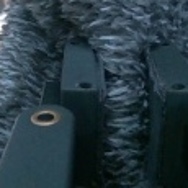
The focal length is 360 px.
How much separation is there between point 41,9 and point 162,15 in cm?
3.8

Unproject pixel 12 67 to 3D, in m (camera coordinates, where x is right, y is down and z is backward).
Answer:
(-0.025, -0.008, -0.107)

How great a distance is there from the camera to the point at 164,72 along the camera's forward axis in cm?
9.1

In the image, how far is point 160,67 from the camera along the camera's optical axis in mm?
93

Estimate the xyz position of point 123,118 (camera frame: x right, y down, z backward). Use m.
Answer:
(0.008, 0.007, -0.098)

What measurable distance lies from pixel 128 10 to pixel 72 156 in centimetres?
5.2

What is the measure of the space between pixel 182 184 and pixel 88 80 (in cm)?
3.5

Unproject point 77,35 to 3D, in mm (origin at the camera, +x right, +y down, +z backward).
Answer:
(-5, -19, -110)

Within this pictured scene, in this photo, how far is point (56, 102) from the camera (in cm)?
9.4

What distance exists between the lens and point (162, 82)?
0.285 feet

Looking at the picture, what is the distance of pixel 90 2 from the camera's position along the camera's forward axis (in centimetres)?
10.2

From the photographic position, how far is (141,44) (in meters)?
0.102

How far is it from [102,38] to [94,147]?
0.032 metres

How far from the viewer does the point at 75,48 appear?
0.340 ft

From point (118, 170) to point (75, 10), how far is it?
1.88 inches

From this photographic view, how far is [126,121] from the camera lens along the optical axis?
9.8 centimetres

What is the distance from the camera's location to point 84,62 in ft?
0.314
